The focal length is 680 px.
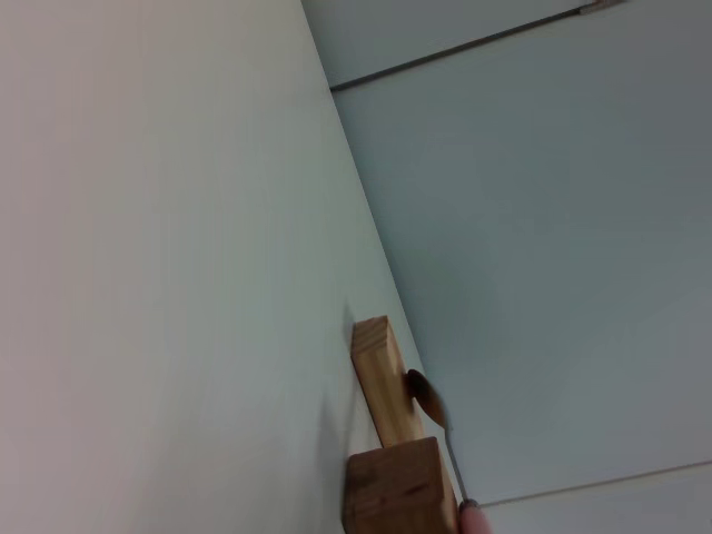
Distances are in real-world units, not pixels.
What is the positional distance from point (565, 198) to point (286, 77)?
244mm

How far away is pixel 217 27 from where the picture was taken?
21.1cm

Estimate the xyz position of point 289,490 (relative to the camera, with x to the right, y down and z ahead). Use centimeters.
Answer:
(-1.4, 5.1, 15.8)

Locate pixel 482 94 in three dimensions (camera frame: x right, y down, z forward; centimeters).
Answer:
(8.6, -11.3, 43.9)

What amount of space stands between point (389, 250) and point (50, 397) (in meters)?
0.416

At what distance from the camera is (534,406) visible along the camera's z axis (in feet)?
1.818

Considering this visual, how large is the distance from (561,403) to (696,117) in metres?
0.240

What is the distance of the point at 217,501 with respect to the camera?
0.121 metres

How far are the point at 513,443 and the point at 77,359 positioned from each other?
0.530 meters

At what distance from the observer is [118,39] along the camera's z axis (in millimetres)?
136

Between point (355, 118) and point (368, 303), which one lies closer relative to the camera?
point (368, 303)

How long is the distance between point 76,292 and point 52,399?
0.68 inches

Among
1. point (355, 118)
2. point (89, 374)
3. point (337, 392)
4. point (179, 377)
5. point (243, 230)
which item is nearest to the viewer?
point (89, 374)

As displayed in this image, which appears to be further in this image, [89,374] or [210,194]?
[210,194]

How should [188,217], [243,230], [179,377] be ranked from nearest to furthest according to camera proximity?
[179,377] → [188,217] → [243,230]

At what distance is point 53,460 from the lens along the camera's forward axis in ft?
0.274

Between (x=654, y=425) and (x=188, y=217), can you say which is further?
(x=654, y=425)

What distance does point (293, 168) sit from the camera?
0.263 metres

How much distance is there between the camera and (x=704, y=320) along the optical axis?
1.665 feet

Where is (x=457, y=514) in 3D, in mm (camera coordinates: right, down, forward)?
(31, 71, 197)

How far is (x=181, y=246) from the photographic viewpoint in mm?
137

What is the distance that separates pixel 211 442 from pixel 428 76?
1.170 ft

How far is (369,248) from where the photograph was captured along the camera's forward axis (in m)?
0.422
